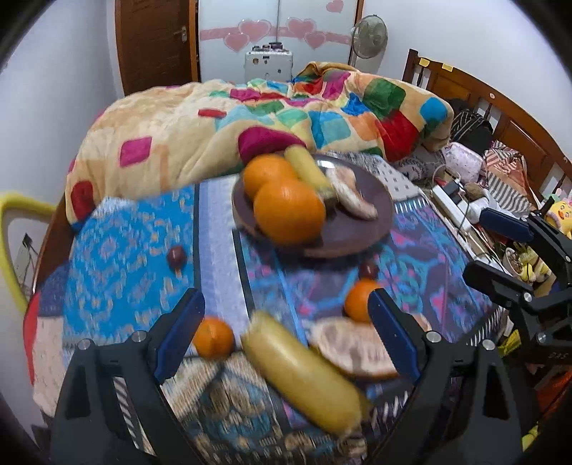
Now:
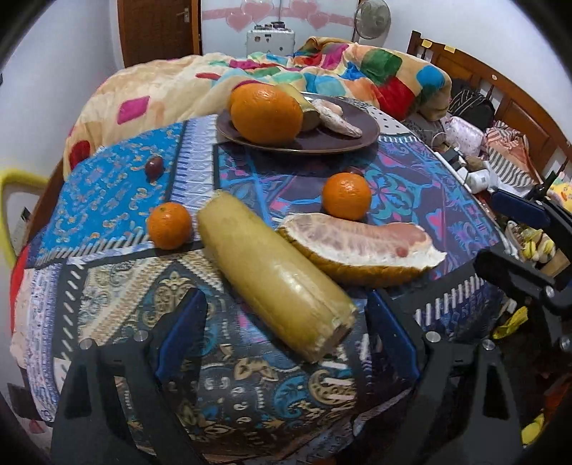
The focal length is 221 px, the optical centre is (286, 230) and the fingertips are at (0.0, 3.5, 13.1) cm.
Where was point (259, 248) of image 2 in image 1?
[303, 374]
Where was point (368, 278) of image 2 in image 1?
[381, 378]
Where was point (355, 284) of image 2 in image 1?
[371, 381]
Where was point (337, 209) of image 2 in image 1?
[358, 317]
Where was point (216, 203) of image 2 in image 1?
[261, 333]
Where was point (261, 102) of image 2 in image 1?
[286, 207]
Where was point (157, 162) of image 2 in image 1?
[179, 253]
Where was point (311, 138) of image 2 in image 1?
[329, 221]
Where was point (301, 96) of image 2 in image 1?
[315, 164]
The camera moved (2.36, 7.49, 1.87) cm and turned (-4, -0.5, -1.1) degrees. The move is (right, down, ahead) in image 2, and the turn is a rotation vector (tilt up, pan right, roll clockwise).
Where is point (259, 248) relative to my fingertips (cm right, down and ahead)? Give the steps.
Same point in image 1: (303, 374)
Lens distortion: too large to triangulate
Estimated depth ≈ 10.5 cm
Right of the camera = (x - centre x) × depth / focal length = (259 - 286) × 10.5 / 221 = -1.3 cm
Down from the camera = (y - centre y) × depth / focal length = (248 - 230) × 10.5 / 221 = 0.9 cm
Offset = (right, down, depth) - fingertips = (-1.3, 0.9, 10.5) - (0.0, 3.5, 13.1) = (-1.3, -2.6, -2.6) cm
If I closed now, would that point be between the fingertips? no
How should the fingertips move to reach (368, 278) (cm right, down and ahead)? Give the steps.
Same point in image 1: (381, 378)
Lens distortion: too large to triangulate
Estimated depth ≈ 11.3 cm
Right of the camera ≈ 4.5 cm
Down from the camera ≈ 2.6 cm
Offset = (right, down, depth) - fingertips = (4.5, 2.6, 11.3) - (0.0, 3.5, 13.1) = (4.5, -0.9, -1.8) cm
If I closed now, would that point be between the fingertips? maybe
